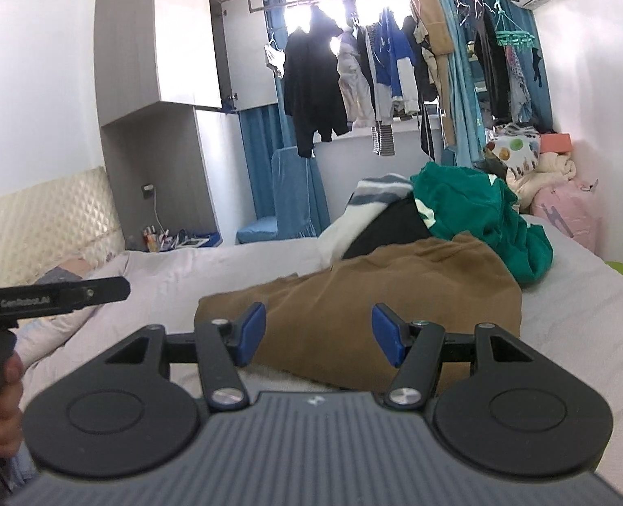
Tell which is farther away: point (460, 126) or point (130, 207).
Looks like point (130, 207).
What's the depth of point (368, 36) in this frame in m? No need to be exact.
1.6 m.
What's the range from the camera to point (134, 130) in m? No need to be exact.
Close to 1.6 m.
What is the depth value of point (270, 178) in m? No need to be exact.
About 2.6 m.
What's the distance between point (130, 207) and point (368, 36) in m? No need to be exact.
1.9 m
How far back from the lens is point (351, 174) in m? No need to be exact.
Roughly 2.6 m.
